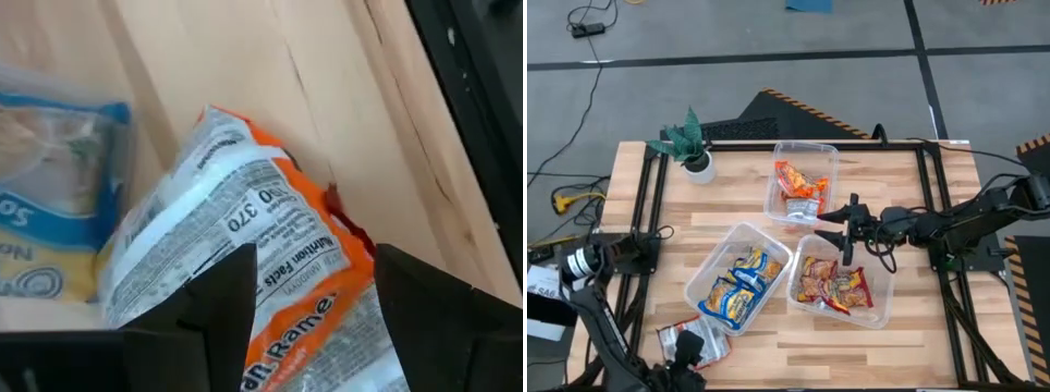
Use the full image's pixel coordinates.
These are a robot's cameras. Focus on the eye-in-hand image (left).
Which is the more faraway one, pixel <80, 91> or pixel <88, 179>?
pixel <80, 91>

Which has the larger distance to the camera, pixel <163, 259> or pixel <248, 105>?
pixel <248, 105>

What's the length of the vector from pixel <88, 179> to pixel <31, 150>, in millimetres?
approx. 26 mm

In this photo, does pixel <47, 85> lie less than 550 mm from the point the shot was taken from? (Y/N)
Y

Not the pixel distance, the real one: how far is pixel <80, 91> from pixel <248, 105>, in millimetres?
approx. 108 mm

